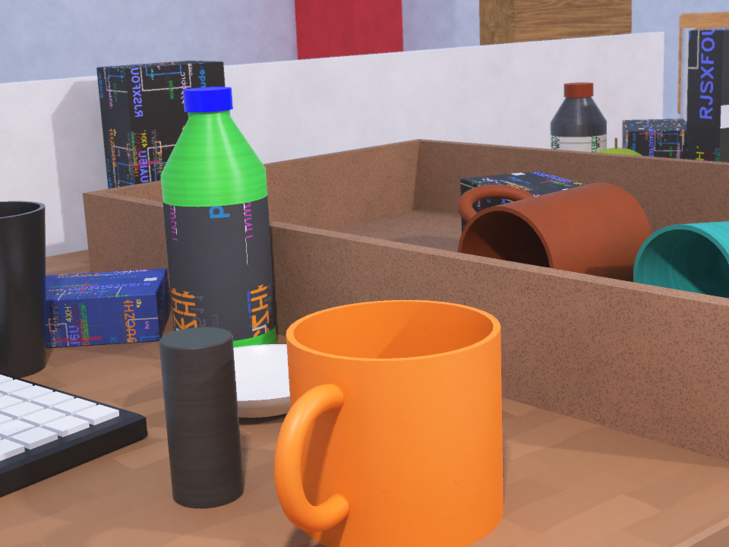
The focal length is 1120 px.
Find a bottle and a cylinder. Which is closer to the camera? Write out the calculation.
Bottle: at (218, 225), depth ~ 68.0 cm
Cylinder: at (202, 416), depth ~ 48.9 cm
Comparison: 48.9 < 68.0
Closer to the camera: cylinder
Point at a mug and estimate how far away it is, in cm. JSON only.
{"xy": [393, 425], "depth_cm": 43.4}
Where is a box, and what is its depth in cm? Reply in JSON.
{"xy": [106, 308], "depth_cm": 74.9}
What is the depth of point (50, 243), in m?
1.056
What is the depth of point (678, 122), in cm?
127.5
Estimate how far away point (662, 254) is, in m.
0.726
